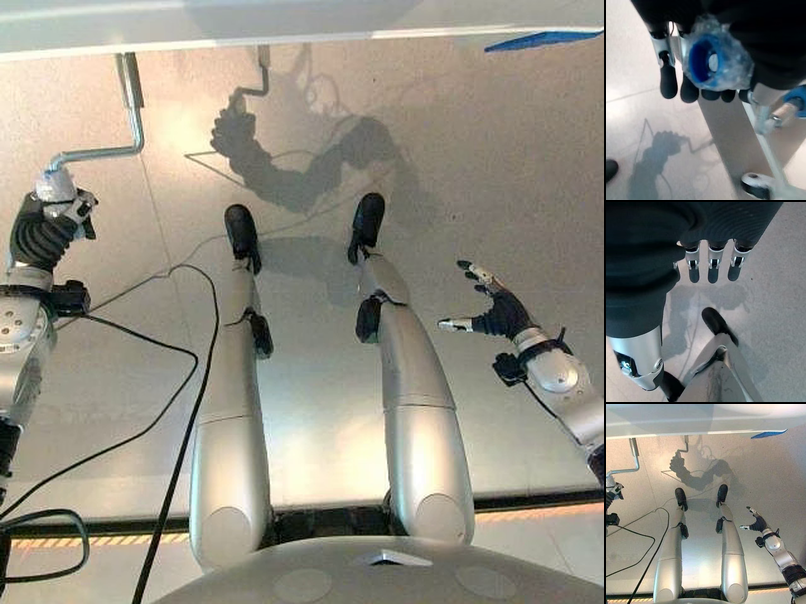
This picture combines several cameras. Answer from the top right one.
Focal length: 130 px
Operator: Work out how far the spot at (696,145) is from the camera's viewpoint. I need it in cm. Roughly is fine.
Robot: 56 cm
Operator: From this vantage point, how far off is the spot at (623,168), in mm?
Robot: 425 mm
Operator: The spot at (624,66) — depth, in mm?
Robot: 525 mm
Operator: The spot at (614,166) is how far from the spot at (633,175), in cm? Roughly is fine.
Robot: 7 cm
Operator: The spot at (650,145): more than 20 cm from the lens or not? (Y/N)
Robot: Y
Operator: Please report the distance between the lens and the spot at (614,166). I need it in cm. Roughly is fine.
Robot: 41 cm
